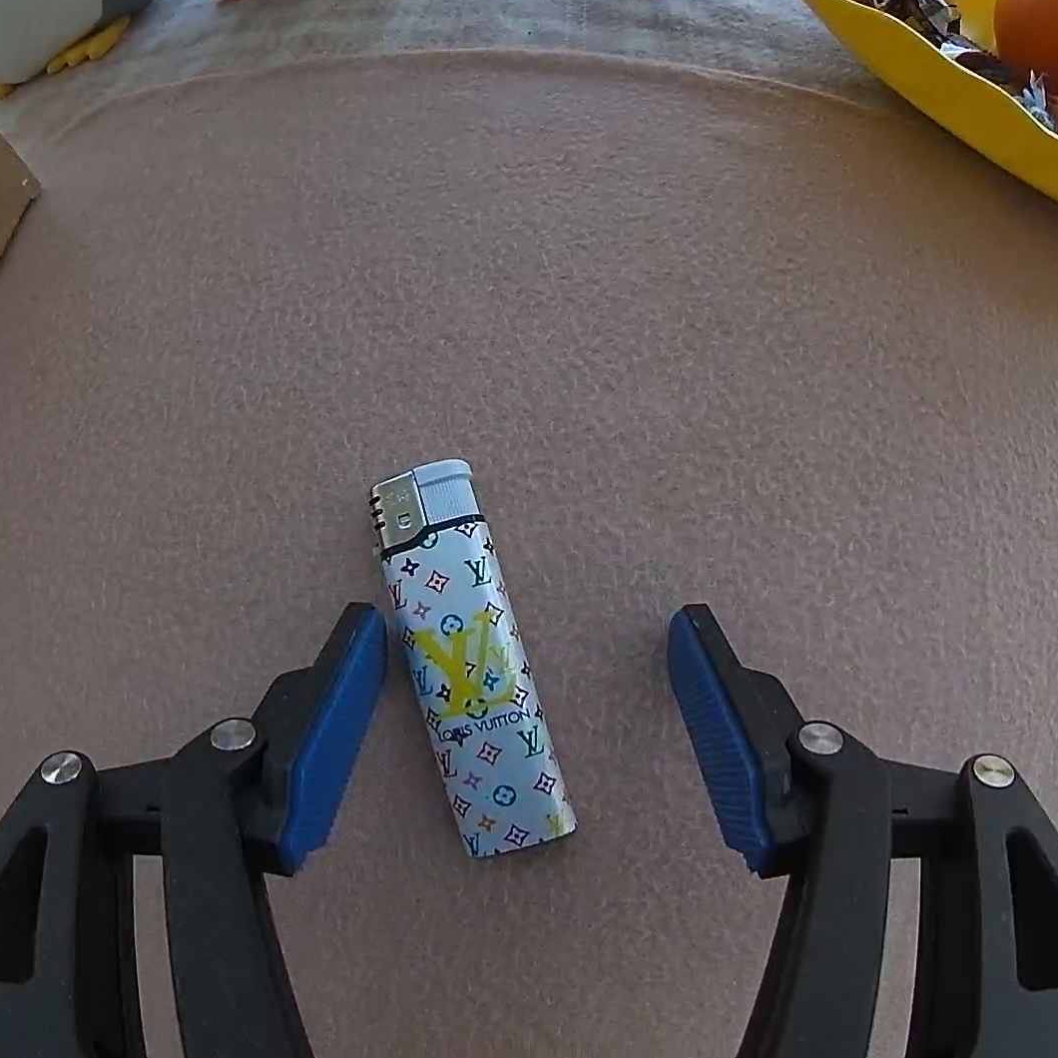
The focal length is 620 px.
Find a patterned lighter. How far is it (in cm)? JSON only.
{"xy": [452, 621], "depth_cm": 11.8}
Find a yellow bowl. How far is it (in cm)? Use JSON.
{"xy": [901, 63], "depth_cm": 14.0}
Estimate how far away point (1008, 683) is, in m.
0.116
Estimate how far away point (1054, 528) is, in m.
0.128
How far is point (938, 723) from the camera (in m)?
0.115
